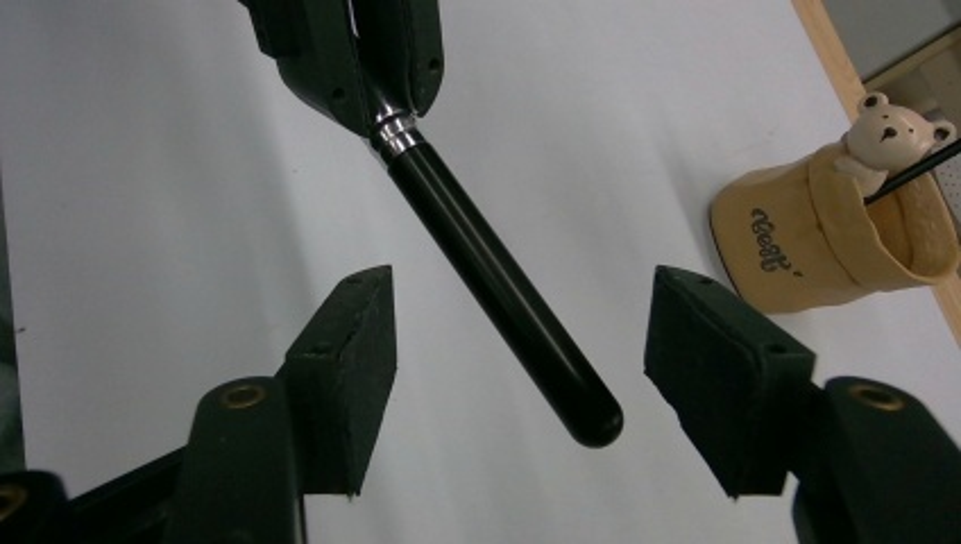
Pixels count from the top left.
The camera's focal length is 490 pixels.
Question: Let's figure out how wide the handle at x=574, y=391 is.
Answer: 11mm.

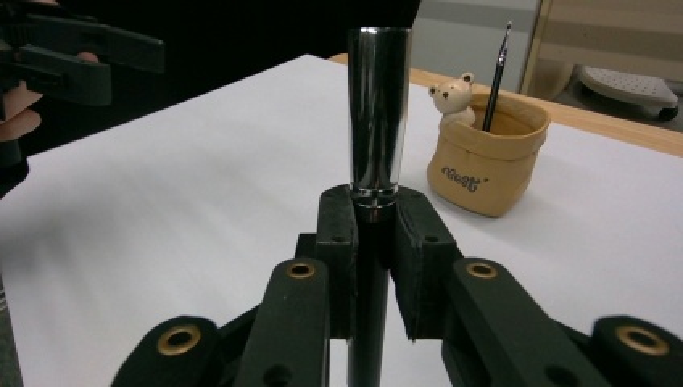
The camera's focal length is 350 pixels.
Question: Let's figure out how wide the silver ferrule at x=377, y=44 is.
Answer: 11mm.

